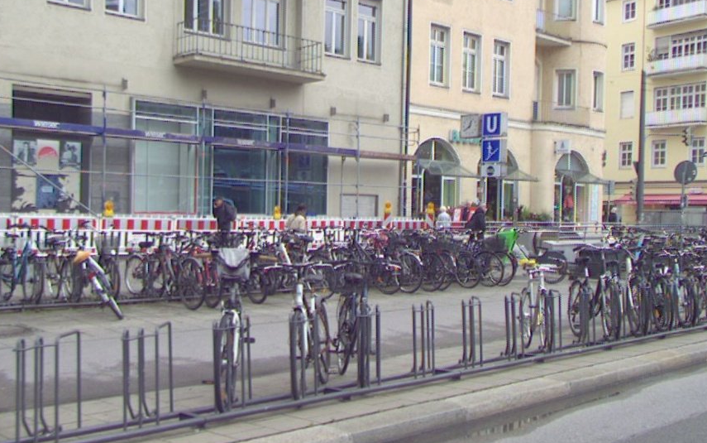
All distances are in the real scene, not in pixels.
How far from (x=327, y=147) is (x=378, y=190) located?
374 centimetres

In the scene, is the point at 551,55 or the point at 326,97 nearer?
the point at 326,97

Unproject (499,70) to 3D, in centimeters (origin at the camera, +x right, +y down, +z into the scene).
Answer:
(587, -591, 3418)

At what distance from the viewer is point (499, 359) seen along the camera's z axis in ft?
27.7

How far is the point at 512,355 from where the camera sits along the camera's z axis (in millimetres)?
8550

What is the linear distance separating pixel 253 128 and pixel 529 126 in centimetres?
1447

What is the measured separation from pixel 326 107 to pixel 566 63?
1537cm

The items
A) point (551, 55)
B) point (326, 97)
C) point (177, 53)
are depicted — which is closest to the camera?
point (177, 53)

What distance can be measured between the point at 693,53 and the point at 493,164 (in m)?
38.1

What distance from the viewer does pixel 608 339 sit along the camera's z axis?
9.51 meters

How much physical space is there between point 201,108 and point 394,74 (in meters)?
8.55

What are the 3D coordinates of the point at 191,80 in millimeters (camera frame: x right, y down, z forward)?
(-4669, -3886, 23243)

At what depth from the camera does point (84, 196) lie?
2101cm

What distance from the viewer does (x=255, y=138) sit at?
932 inches

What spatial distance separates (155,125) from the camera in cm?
2321

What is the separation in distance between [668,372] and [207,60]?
661 inches

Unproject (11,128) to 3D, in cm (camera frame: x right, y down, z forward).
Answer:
(-839, -218, 1948)

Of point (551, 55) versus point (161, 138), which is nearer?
point (161, 138)

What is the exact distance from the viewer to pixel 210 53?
78.8 feet

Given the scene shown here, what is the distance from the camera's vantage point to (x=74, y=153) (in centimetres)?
2070

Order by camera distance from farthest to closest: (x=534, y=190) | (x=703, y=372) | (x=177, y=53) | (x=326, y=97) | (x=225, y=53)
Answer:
(x=534, y=190) > (x=326, y=97) > (x=225, y=53) > (x=177, y=53) > (x=703, y=372)

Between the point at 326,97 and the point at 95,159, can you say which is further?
the point at 326,97

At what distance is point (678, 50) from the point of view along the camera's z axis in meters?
59.8
